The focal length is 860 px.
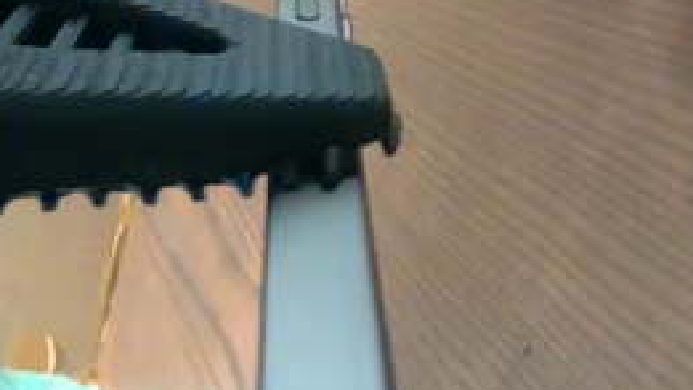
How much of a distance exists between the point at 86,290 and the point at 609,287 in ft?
2.171

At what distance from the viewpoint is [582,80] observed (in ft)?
0.802

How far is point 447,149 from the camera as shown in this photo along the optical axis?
30.0 cm

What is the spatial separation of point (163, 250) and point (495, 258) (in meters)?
0.420

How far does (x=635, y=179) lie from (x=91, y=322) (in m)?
0.685

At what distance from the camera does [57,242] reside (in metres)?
0.774

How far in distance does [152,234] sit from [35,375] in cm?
26.0

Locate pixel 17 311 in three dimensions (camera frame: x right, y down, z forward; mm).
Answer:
(-313, 110, 782)

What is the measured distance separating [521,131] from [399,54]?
0.302 ft

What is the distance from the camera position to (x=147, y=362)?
2.055 feet

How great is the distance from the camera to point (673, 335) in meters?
0.198

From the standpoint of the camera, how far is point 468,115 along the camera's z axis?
11.50 inches

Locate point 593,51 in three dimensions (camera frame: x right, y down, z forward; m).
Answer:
(0.064, -0.037, 0.242)

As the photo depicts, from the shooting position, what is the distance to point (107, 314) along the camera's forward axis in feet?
2.633

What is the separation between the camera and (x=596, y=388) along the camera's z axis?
0.215 m

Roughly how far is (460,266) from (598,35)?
8.0 cm

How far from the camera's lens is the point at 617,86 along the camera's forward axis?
0.758 ft

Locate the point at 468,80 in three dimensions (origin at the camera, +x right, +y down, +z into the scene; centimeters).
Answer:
(3.9, -3.7, 29.6)
